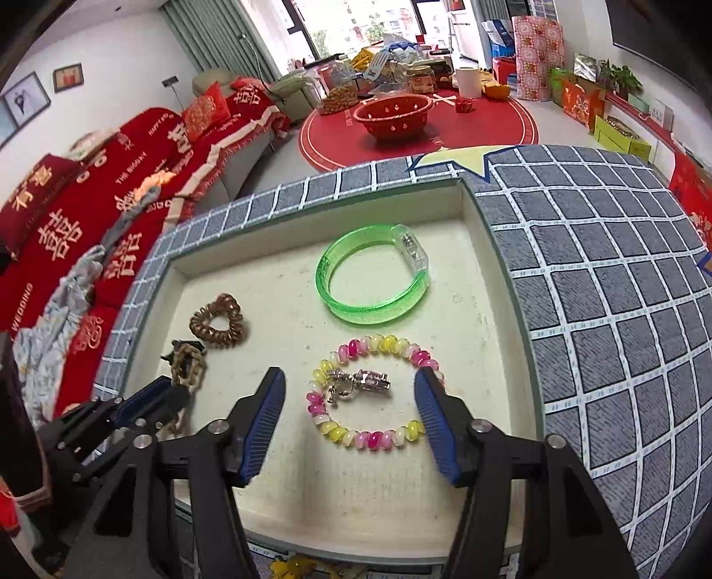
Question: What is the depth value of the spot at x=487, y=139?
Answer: Around 43.3 cm

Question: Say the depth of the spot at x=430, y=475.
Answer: Around 10.8 cm

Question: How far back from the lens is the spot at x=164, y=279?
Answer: Around 23.6 cm

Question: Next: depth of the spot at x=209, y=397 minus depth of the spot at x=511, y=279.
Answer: Around 5.7 cm

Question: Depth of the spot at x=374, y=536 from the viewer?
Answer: Around 9.8 cm

